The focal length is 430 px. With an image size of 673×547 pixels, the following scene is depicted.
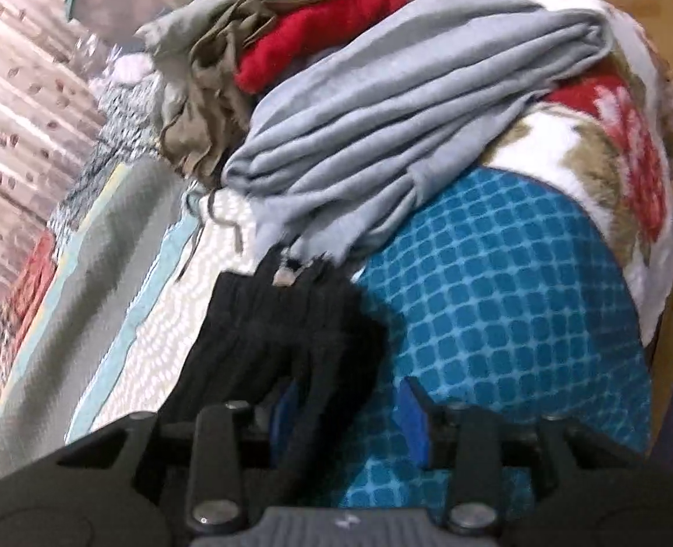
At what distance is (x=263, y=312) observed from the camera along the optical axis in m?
0.203

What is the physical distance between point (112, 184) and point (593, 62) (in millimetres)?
760

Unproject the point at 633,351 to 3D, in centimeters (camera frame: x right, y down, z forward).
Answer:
(16.1, 4.2, 19.5)

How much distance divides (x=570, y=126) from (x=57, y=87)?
1.568 metres

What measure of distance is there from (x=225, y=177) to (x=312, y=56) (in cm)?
16.3

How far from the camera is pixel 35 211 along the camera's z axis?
122.6 cm

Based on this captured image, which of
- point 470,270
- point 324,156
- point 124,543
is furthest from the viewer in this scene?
point 324,156

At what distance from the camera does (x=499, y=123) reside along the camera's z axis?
0.207m

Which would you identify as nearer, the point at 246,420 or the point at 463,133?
the point at 246,420

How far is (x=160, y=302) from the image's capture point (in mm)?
443

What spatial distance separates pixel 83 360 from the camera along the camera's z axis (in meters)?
0.606

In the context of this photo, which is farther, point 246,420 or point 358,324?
point 358,324

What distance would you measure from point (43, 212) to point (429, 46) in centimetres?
146.8

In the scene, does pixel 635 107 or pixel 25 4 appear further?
pixel 25 4

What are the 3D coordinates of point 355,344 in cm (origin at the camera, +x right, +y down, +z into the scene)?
(0.8, 3.0, 18.1)

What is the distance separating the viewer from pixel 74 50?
3.806 ft

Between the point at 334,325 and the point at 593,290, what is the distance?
120 mm

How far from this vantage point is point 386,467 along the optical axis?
166 millimetres

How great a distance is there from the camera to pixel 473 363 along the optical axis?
16.2cm

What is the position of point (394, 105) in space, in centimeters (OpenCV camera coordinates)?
(2.9, -8.6, 21.1)

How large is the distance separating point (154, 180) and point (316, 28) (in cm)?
47.6

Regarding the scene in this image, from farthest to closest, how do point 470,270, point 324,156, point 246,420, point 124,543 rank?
point 324,156 → point 470,270 → point 246,420 → point 124,543

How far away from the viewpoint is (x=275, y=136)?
230 mm
